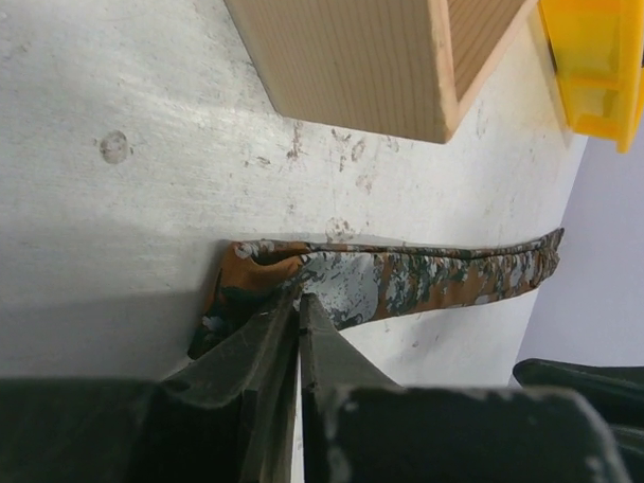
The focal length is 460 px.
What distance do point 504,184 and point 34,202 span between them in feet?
1.144

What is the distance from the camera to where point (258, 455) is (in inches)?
3.06

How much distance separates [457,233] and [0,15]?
10.70 inches

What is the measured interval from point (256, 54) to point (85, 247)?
0.209ft

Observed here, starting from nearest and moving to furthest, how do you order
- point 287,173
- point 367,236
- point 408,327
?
point 287,173
point 367,236
point 408,327

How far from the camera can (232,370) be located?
8.2cm

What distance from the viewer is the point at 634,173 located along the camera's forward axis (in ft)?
2.287

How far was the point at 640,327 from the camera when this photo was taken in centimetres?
68.5

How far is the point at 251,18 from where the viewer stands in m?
0.109

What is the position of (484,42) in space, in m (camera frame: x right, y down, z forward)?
(0.041, -0.050, 0.116)

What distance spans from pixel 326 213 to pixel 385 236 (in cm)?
5.4

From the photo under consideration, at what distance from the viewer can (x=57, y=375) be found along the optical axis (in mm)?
101

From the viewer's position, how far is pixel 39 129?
8.4 cm

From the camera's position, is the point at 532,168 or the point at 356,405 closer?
the point at 356,405

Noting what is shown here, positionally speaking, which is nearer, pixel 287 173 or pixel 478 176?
pixel 287 173

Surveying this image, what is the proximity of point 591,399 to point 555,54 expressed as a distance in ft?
0.882

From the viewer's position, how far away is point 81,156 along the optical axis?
0.302 feet

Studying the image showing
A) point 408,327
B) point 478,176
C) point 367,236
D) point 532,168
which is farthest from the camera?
point 532,168

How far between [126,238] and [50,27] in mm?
45

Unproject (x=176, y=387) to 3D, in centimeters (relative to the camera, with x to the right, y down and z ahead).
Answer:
(-2.3, 2.3, 7.2)

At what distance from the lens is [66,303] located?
98 mm

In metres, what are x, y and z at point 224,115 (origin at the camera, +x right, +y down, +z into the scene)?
(-0.026, -0.033, 0.119)

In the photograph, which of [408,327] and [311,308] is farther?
[408,327]
